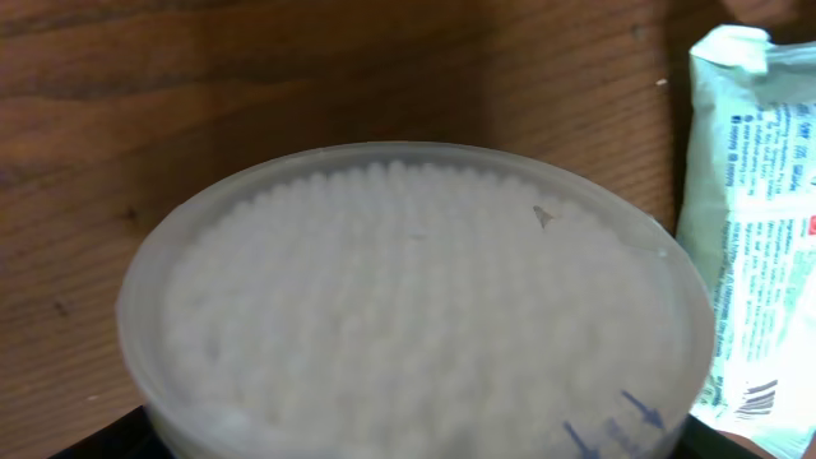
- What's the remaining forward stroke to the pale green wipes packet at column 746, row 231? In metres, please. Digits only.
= 0.018
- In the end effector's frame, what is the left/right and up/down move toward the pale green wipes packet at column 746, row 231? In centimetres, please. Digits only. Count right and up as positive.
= (8.2, 2.8)
